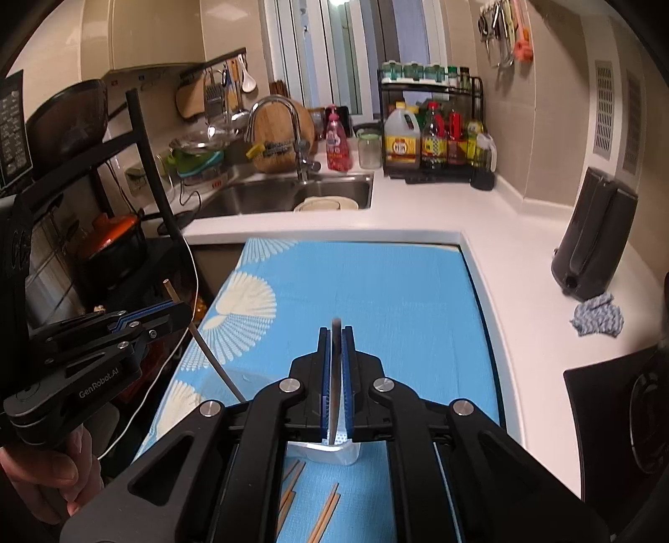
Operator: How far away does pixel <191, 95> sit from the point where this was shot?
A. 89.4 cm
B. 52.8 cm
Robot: A. 89.4 cm
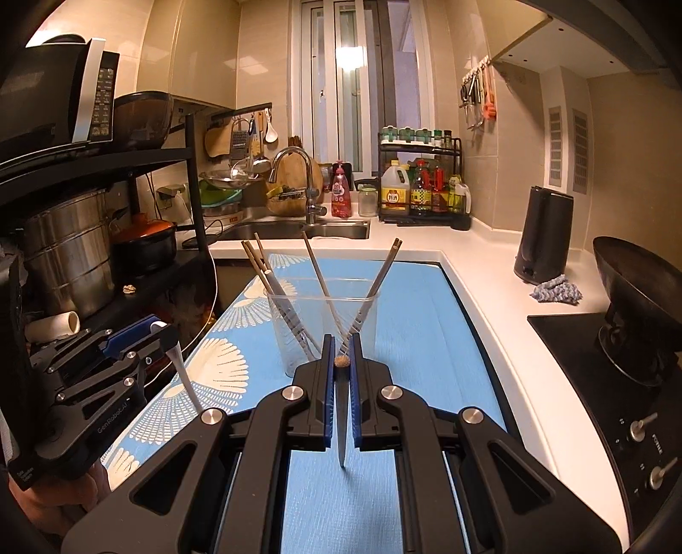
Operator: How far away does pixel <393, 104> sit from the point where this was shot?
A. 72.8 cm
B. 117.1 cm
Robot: B. 117.1 cm
